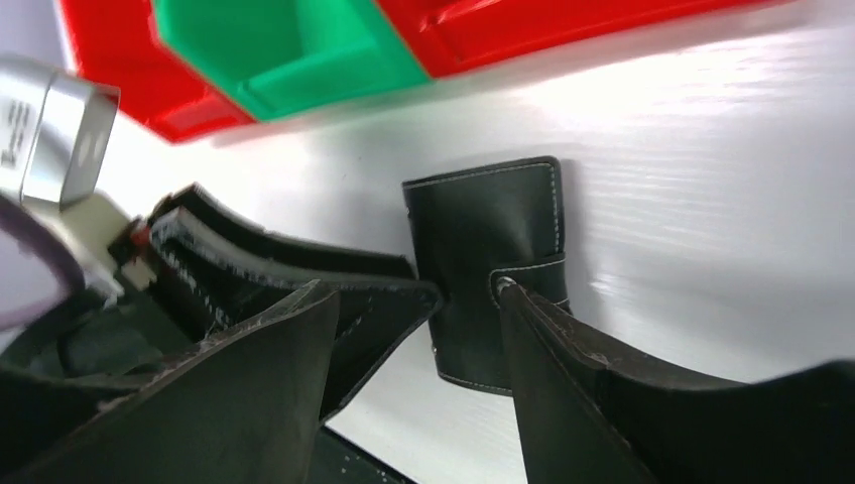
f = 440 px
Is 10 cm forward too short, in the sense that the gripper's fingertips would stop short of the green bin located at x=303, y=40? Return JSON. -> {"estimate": true}
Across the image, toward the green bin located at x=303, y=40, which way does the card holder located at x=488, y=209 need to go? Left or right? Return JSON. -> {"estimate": "left"}
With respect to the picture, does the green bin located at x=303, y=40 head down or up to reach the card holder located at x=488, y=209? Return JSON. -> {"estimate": "down"}
